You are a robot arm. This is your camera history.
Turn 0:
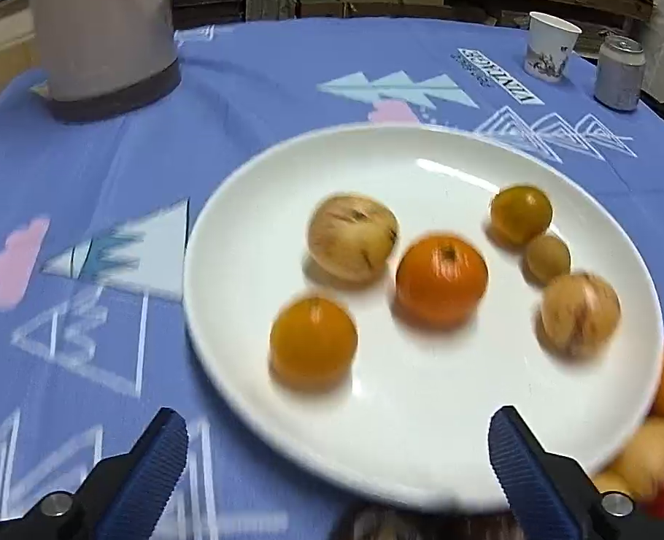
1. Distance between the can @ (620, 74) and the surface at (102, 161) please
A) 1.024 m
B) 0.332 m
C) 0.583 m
C
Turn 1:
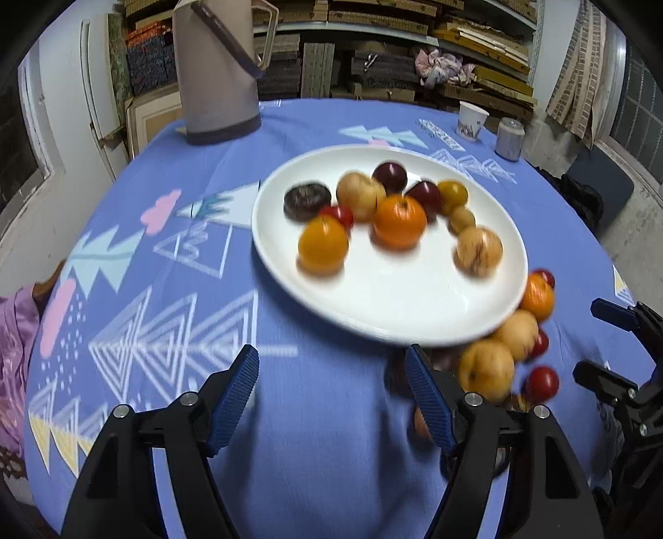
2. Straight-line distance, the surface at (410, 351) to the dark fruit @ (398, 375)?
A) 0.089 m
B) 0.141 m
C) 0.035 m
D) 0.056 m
D
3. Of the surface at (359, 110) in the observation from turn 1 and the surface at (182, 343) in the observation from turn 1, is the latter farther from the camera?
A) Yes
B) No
B
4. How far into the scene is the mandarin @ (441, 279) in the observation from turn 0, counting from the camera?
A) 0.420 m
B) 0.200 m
B
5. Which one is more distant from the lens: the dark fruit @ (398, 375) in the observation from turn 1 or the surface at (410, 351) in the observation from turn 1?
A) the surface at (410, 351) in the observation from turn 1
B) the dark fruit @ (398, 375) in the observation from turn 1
B
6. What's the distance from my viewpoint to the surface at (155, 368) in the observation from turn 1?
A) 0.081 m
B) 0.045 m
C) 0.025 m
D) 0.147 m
D
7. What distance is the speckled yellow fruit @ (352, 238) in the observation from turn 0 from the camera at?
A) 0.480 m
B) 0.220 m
B
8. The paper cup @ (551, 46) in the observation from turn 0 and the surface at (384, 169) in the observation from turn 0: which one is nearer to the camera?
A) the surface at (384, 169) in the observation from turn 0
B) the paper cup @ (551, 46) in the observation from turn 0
A
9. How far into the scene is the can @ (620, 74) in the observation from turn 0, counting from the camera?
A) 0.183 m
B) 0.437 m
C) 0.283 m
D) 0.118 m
B
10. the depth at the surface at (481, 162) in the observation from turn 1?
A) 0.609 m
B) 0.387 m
B
